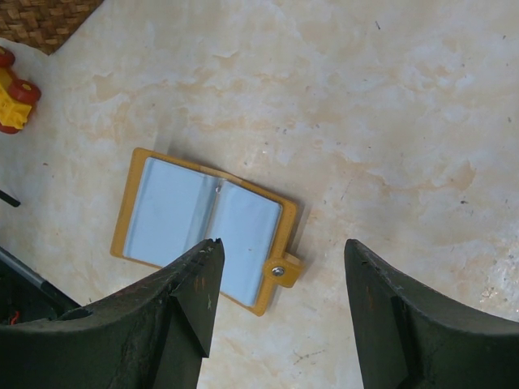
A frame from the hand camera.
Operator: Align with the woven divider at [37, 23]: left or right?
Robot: Left, that's it.
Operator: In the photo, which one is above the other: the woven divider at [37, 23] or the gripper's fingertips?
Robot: The woven divider at [37, 23] appears above the gripper's fingertips in the photo.
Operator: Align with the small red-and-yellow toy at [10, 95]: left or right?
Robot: Left, that's it.
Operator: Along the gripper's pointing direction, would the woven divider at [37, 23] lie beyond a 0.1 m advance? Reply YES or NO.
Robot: YES
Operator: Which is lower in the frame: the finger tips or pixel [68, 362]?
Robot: In the frame, pixel [68, 362] appears lower than the finger tips.
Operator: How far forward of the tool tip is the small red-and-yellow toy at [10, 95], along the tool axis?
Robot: 10.0 in more.
